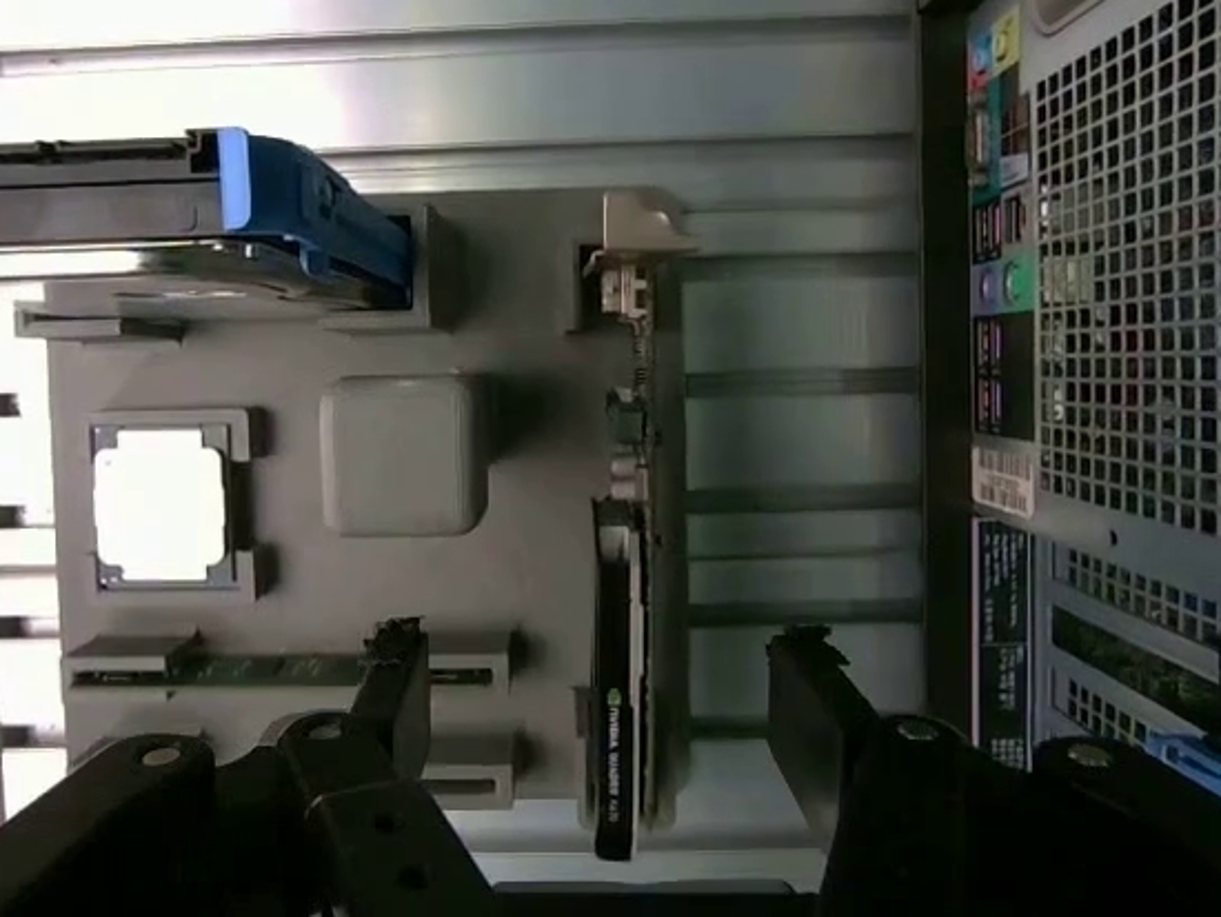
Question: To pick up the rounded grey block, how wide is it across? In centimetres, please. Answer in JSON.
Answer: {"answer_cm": 3.0}

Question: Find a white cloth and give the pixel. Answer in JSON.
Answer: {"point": null}

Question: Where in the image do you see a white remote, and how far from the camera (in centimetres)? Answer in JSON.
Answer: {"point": null, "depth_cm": null}

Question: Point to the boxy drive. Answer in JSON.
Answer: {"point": [129, 220]}

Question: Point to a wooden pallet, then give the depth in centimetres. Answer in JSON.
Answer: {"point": null, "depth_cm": null}

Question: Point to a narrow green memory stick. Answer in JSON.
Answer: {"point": [267, 673]}

